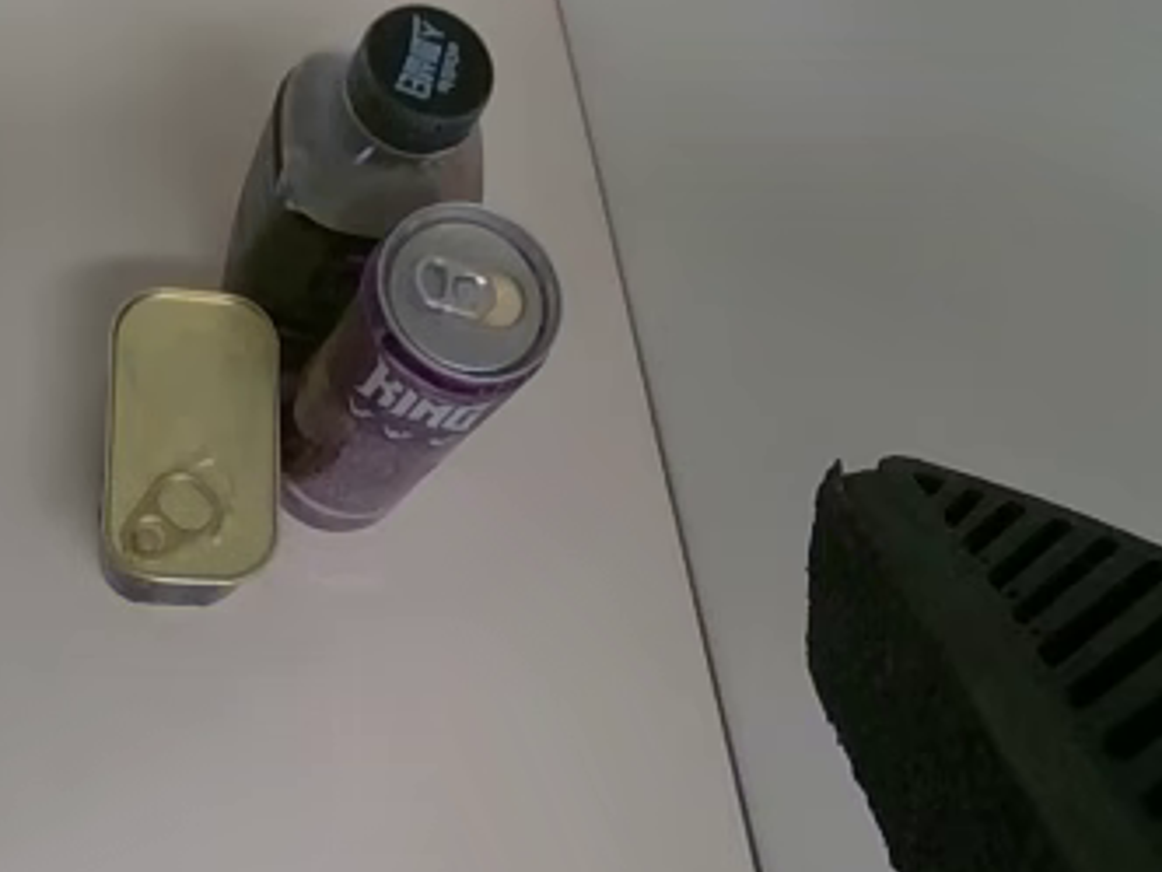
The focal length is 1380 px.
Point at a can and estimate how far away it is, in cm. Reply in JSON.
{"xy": [446, 330], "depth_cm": 37.6}
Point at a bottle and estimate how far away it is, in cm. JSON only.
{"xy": [365, 145], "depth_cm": 40.1}
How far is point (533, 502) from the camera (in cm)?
53.7
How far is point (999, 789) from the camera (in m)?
0.079
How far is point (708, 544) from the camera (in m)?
0.539
